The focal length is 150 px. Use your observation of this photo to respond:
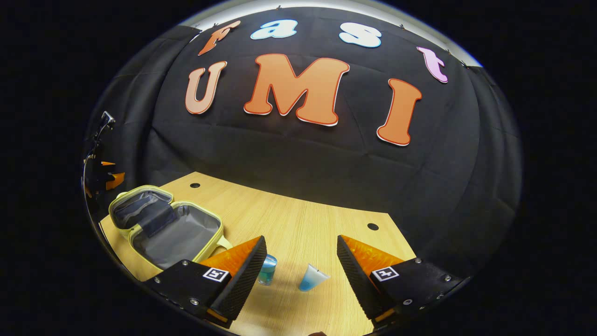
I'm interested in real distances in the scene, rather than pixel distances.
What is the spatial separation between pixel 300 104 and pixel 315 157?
0.228m

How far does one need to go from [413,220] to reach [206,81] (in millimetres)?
1332

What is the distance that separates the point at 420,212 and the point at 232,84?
1.148 metres

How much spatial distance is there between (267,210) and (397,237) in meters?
0.549

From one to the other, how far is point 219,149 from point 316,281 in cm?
65.8

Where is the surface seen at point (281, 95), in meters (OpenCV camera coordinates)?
(-0.066, -0.311, 0.470)

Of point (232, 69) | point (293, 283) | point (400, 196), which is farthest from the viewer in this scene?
point (400, 196)

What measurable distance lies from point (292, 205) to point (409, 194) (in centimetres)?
55.2

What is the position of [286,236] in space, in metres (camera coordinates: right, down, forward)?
(-0.044, 0.230, 0.432)

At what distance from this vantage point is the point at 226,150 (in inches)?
23.56

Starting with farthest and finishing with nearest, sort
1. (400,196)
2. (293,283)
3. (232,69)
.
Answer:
(400,196) → (232,69) → (293,283)

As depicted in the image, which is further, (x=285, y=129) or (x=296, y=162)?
(x=296, y=162)

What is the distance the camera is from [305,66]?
1.351 ft

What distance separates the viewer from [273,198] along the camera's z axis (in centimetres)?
63.6

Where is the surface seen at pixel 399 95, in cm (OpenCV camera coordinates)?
(37.0, -32.6, 39.3)

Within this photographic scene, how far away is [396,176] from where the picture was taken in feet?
1.756

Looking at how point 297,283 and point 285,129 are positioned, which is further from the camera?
point 285,129

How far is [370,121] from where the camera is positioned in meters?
0.463

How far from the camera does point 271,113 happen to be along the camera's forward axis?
19.90 inches

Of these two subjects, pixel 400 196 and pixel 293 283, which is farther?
pixel 400 196

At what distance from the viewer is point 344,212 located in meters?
0.619

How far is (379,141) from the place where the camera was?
1.597 feet

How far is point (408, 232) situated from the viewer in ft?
2.126
